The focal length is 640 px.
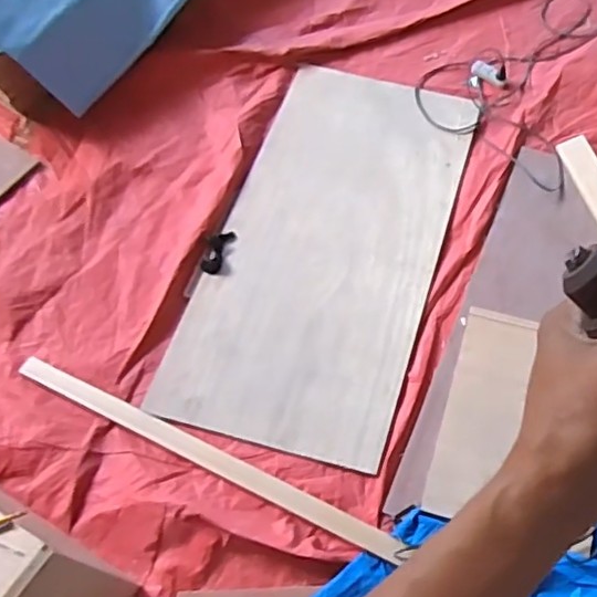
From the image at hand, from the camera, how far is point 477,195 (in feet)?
5.455

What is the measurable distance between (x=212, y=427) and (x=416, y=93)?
3.485ft

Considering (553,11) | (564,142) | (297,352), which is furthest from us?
(553,11)

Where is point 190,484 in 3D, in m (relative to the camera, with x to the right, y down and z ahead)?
(-0.216, 0.388, 1.362)

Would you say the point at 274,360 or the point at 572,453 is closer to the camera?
the point at 572,453

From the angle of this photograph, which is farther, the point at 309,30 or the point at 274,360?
the point at 309,30

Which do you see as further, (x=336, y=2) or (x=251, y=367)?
(x=336, y=2)

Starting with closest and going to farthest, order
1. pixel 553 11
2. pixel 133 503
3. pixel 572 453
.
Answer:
1. pixel 572 453
2. pixel 133 503
3. pixel 553 11

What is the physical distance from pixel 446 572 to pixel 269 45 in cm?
186.1

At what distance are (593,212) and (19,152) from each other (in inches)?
59.22

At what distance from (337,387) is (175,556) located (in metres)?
0.473

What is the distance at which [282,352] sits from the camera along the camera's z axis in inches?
59.27

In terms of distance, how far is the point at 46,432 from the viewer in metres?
1.469

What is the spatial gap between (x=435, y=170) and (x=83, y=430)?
1.049 metres

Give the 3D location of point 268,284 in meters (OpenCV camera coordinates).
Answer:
(-0.065, -0.031, 1.589)

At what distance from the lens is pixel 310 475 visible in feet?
4.492

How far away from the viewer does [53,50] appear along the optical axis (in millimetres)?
1784

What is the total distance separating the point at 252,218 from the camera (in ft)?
5.456

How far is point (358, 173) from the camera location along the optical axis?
1.696 metres

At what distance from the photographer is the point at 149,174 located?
5.822 feet

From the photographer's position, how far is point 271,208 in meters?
1.669

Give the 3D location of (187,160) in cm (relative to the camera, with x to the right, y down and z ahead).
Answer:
(-28.2, -36.1, 178.9)

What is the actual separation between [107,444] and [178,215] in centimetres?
61.5
